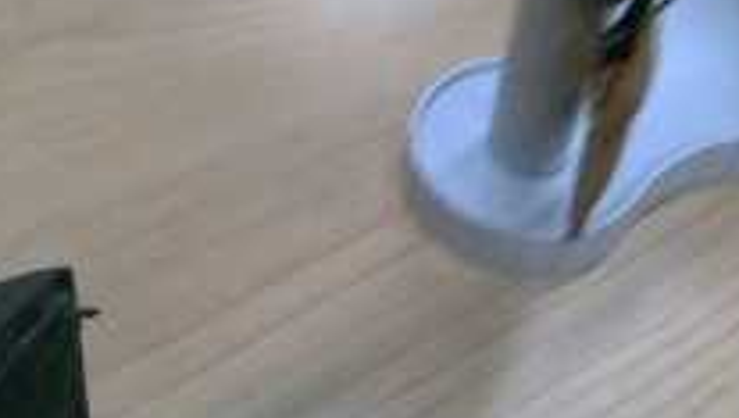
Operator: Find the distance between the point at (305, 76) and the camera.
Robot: ~217 mm
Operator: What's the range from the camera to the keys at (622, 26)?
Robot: ~136 mm
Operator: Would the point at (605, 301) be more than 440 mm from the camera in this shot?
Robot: Nope
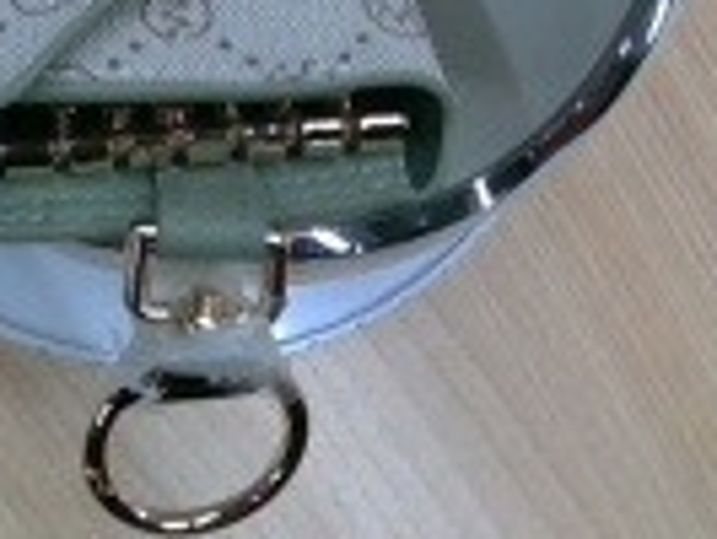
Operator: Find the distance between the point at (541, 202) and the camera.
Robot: ~254 mm
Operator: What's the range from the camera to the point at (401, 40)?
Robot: ~138 mm
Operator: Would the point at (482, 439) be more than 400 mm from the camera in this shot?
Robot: Nope
